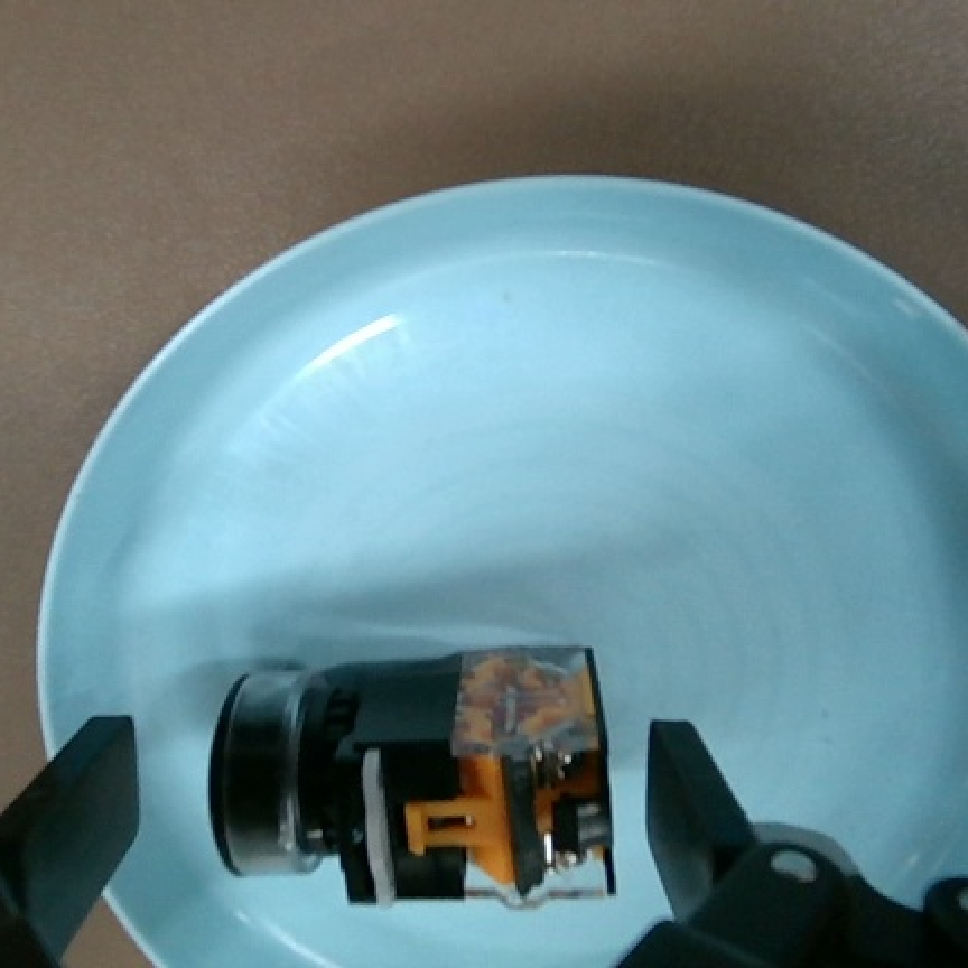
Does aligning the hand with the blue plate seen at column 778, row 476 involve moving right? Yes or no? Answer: Yes.
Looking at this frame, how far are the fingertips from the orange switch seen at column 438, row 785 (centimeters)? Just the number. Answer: 3.0
